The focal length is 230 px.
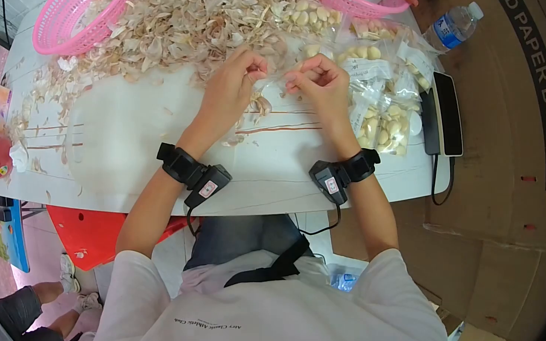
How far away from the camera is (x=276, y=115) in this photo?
0.352 metres

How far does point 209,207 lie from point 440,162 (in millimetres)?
460

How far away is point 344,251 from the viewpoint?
41.97 inches

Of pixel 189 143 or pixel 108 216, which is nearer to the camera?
pixel 189 143

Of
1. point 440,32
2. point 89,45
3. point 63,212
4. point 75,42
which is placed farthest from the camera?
point 63,212

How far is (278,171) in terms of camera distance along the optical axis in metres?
0.351

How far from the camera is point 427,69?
311 mm

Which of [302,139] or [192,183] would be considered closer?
[192,183]

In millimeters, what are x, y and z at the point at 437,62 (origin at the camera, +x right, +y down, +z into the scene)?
(353, -208, 341)

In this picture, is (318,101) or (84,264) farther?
(84,264)

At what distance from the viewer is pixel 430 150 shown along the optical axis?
0.378 metres

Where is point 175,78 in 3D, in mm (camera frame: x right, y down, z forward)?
(-155, -149, 322)

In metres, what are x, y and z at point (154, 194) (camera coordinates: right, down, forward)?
(-0.156, 0.034, 0.275)

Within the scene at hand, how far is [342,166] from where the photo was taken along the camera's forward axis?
0.319 m

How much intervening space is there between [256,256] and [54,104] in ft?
1.762

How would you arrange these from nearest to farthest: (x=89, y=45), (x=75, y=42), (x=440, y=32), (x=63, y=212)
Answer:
(x=75, y=42), (x=89, y=45), (x=440, y=32), (x=63, y=212)

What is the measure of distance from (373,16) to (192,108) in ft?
1.276

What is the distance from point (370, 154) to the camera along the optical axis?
11.74 inches

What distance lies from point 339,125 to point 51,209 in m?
0.826

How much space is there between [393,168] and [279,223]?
296mm

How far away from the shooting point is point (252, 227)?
47.2cm

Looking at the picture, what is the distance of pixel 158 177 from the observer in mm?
273

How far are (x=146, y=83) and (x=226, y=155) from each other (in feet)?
0.599
